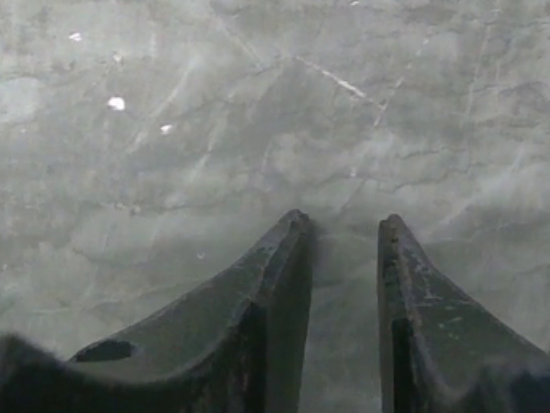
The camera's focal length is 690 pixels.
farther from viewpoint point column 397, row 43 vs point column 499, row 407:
point column 397, row 43
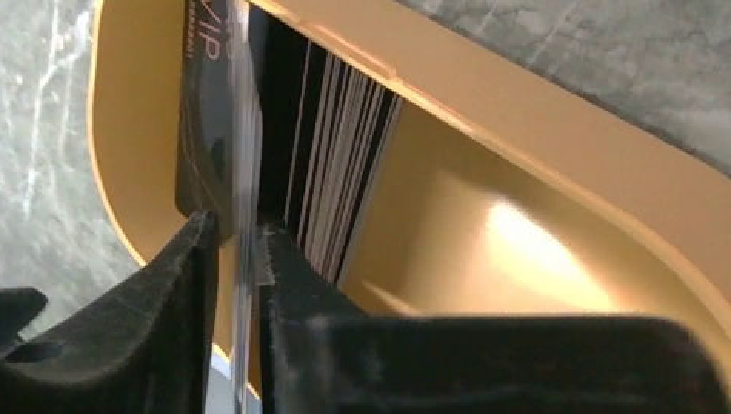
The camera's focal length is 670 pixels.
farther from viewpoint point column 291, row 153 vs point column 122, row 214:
point column 122, row 214
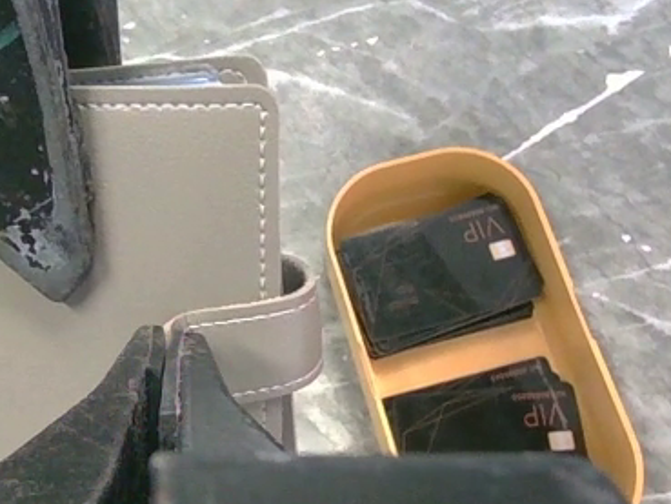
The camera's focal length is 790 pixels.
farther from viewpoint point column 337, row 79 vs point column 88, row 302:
point column 337, row 79
